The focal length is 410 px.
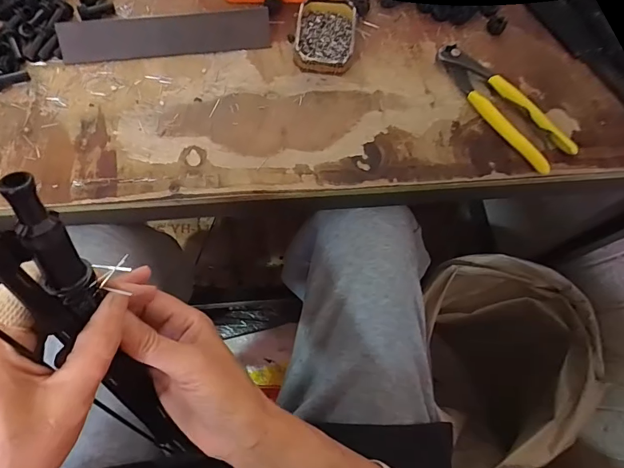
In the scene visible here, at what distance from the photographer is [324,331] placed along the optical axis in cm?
43.9

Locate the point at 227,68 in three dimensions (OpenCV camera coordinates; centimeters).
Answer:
(-9.0, -17.6, 43.1)

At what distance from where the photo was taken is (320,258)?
46.6 centimetres

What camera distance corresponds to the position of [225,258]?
1071mm

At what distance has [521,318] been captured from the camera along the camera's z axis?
2.383 ft

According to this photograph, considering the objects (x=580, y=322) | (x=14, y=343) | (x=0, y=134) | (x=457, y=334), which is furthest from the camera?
(x=457, y=334)

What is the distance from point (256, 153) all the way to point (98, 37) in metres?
0.209

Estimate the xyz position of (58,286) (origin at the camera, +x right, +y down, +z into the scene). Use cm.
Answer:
(-12.3, 2.5, 18.8)

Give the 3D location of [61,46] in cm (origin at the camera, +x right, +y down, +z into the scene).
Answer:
(-25.9, -19.4, 40.4)

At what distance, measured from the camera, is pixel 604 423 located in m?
0.675

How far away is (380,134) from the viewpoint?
1.369ft

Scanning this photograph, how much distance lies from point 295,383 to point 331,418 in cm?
5.4

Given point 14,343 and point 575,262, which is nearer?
point 14,343

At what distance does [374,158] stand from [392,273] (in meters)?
0.115

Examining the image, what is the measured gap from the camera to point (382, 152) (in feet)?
1.339

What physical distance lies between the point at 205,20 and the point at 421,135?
9.92 inches

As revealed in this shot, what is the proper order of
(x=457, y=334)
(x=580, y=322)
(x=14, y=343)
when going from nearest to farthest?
(x=14, y=343) < (x=580, y=322) < (x=457, y=334)

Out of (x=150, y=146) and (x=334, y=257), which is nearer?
(x=150, y=146)

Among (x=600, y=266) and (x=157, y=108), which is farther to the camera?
(x=600, y=266)

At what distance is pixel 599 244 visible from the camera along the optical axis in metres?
0.676

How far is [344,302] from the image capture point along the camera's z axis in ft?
1.412

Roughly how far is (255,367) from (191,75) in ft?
2.486

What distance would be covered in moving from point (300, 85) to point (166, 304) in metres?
0.273
